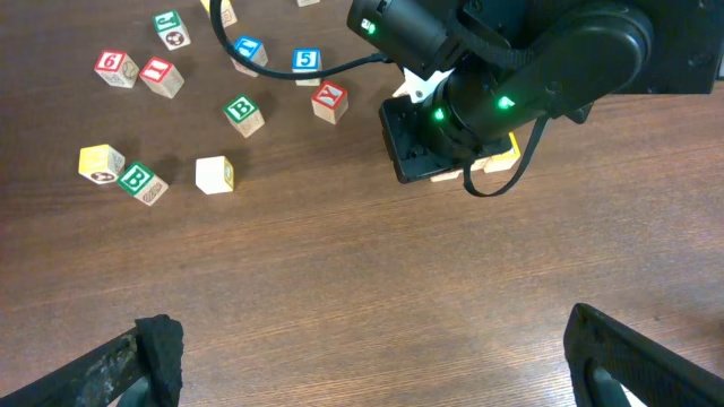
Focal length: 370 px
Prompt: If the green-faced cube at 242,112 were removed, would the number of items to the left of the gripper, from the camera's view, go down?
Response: yes

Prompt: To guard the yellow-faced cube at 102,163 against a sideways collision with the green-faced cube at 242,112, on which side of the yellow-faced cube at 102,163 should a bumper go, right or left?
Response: right

